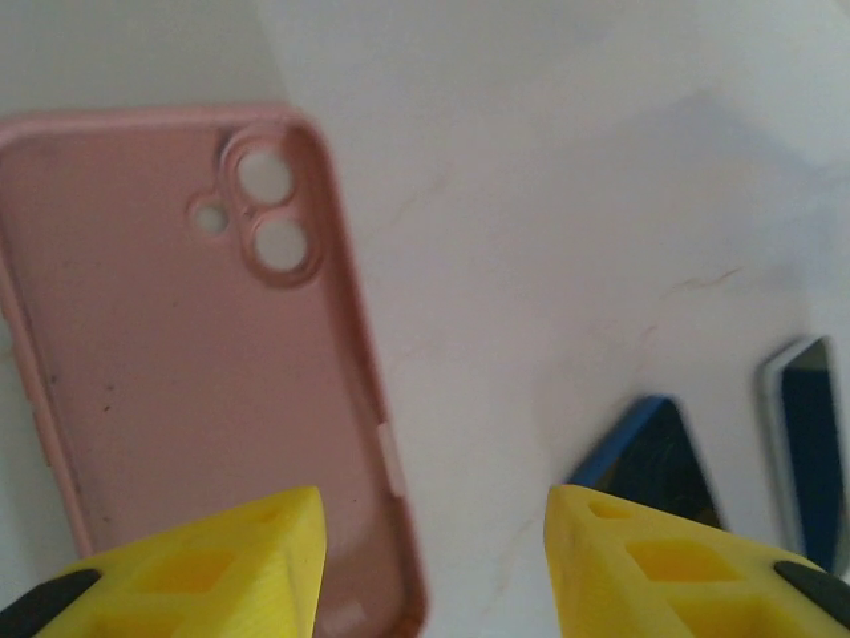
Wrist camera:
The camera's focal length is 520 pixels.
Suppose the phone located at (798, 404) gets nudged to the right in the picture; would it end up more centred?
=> no
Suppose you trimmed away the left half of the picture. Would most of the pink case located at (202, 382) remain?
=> no
